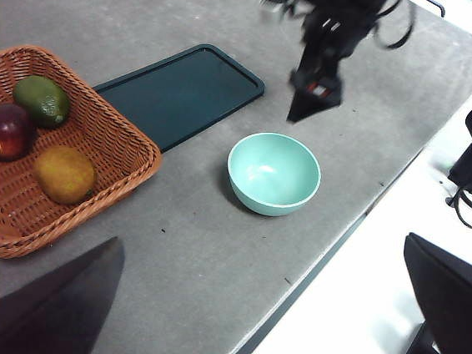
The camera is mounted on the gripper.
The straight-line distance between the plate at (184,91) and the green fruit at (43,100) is 20.8 centimetres.
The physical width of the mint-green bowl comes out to 12.2 centimetres.
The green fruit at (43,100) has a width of 5.0 centimetres.
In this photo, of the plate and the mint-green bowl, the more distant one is the plate.
